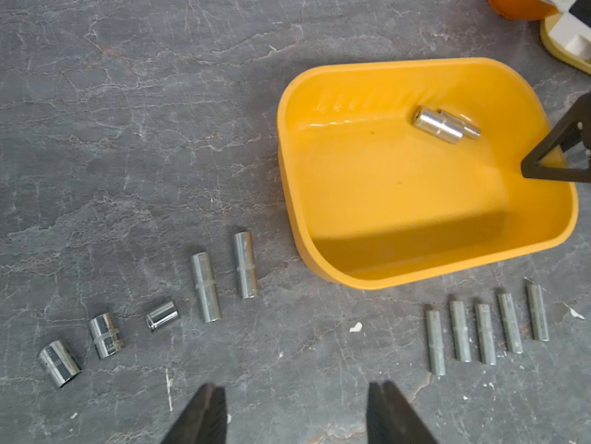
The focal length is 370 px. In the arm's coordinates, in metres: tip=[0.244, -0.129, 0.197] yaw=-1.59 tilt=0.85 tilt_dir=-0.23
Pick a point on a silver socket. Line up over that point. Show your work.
Silver socket: pixel (242, 239)
Spot straight below the gripper: (234, 356)
Error right in the picture ≈ 0.001 m
Error up in the picture ≈ 0.080 m
Picture right, in the arm's axes = (cos(yaw), sin(yaw)) = (cos(-1.59), sin(-1.59)) = (-0.019, -1.000)
Picture up, in the arm's axes = (-sin(yaw), cos(yaw)) = (1.000, -0.019)
Move = error right × picture right + error up × picture up = 0.001 × (-0.019, -1.000) + 0.080 × (1.000, -0.019) = (0.080, -0.003) m
Target = tip + move = (0.244, -0.129) + (0.080, -0.003) = (0.324, -0.132) m
Distance to move = √(0.080² + (-0.003)²) = 0.080 m
Lined up to begin with (within 0.02 m)? 0.080 ≥ 0.02, so no
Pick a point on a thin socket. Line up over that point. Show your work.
Thin socket: pixel (202, 262)
Spot straight below the gripper: (234, 356)
Error right in the picture ≈ -0.027 m
Error up in the picture ≈ 0.062 m
Picture right, in the arm's axes = (cos(yaw), sin(yaw)) = (cos(-1.59), sin(-1.59)) = (-0.019, -1.000)
Picture up, in the arm's axes = (-sin(yaw), cos(yaw)) = (1.000, -0.019)
Move = error right × picture right + error up × picture up = -0.027 × (-0.019, -1.000) + 0.062 × (1.000, -0.019) = (0.063, 0.026) m
Target = tip + move = (0.244, -0.129) + (0.063, 0.026) = (0.307, -0.103) m
Distance to move = √(0.063² + 0.026²) = 0.068 m
Lined up to begin with (within 0.02 m)? 0.068 ≥ 0.02, so no
